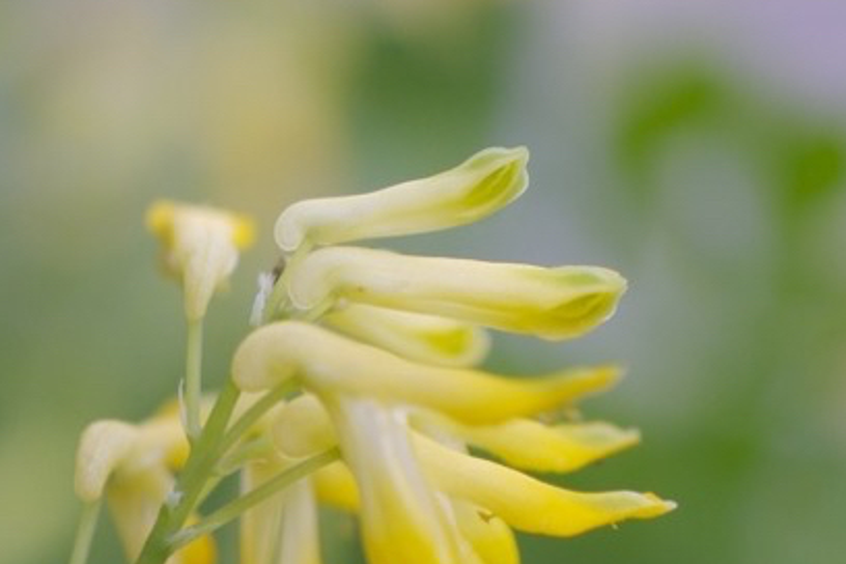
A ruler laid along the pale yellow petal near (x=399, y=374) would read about 1.5 cm.
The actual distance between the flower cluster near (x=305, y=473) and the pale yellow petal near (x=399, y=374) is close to 0.6 cm.
